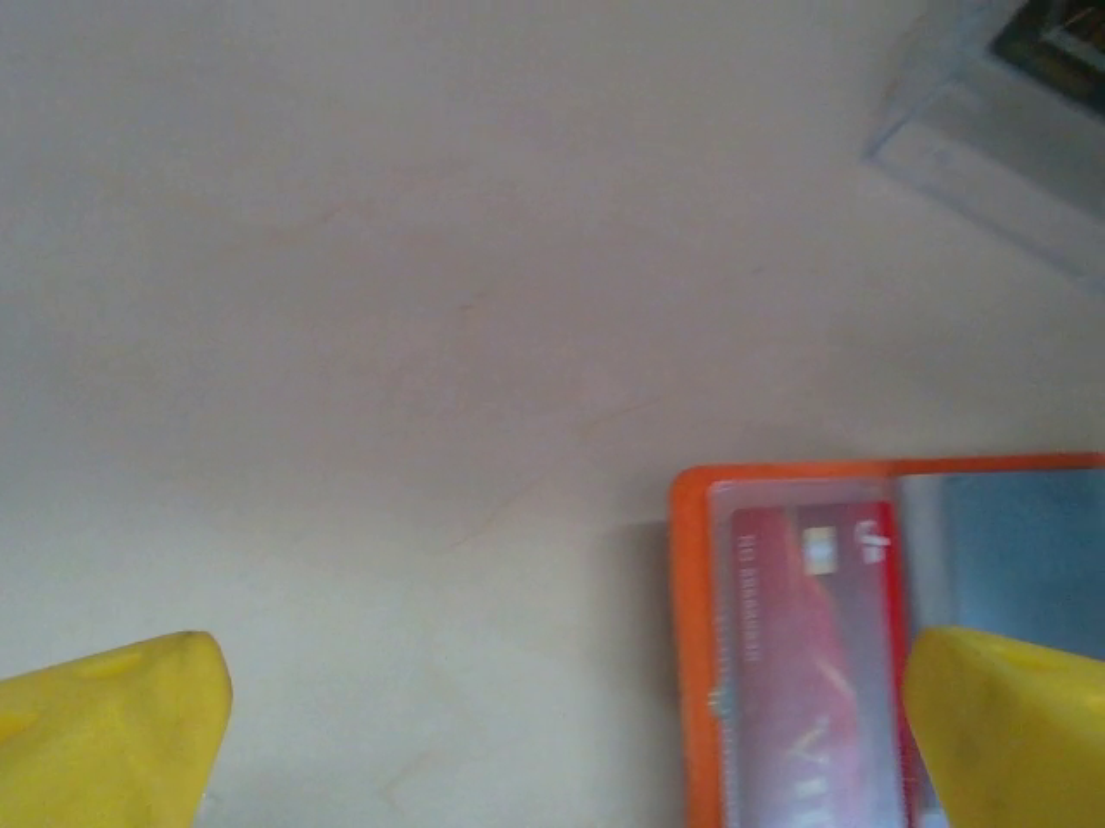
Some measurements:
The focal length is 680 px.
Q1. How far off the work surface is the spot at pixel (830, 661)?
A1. about 21 mm

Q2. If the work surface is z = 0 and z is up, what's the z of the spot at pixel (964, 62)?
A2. about 24 mm

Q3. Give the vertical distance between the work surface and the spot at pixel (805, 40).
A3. about 0 mm

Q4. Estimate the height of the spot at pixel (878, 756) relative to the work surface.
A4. about 18 mm

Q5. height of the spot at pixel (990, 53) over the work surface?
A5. about 27 mm

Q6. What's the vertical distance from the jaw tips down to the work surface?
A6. about 77 mm

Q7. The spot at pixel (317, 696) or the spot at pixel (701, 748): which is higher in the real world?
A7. the spot at pixel (701, 748)

